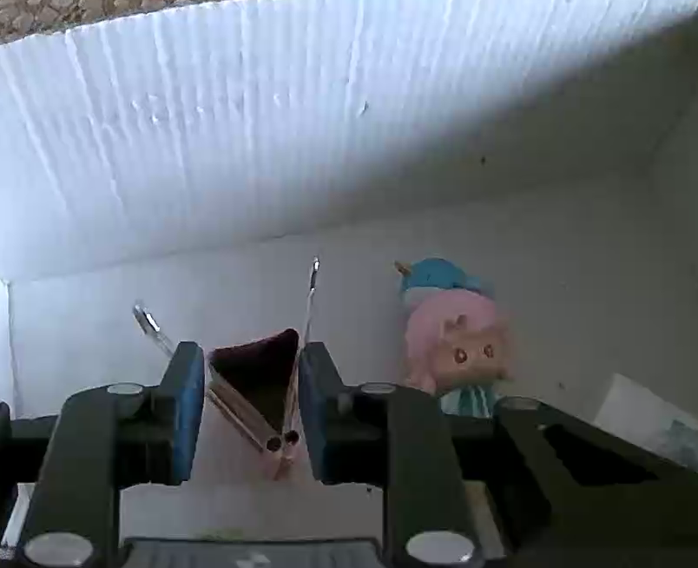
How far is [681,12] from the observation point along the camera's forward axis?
184 mm

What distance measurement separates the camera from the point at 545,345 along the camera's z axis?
23.2 cm

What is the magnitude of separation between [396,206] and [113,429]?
0.167m

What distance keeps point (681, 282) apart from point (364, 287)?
0.450 ft

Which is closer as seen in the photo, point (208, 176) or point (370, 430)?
point (370, 430)

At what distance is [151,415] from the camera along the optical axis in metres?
0.098

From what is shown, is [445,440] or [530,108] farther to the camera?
[530,108]

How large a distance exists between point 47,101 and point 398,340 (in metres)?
0.138

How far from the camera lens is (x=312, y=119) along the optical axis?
0.601ft

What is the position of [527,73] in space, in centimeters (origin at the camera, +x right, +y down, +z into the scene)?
(5.8, -6.4, 19.2)

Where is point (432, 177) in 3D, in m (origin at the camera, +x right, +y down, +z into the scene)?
(0.030, -0.037, 0.229)

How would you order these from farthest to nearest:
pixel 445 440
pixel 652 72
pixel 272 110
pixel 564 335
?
pixel 564 335
pixel 652 72
pixel 272 110
pixel 445 440

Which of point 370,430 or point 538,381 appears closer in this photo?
point 370,430

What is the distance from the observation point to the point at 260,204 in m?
0.213

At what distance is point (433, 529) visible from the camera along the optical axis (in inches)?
2.71

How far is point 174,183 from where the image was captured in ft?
0.625

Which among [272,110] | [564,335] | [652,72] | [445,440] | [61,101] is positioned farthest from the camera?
[564,335]

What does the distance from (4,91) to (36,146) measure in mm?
22

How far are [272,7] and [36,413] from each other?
0.149 metres

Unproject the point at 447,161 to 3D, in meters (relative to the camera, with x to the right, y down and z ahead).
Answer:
(0.035, -0.042, 0.223)

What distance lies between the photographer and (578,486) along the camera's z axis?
0.076 m

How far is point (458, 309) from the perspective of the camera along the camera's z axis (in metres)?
0.203

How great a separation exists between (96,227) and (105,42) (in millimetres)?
76
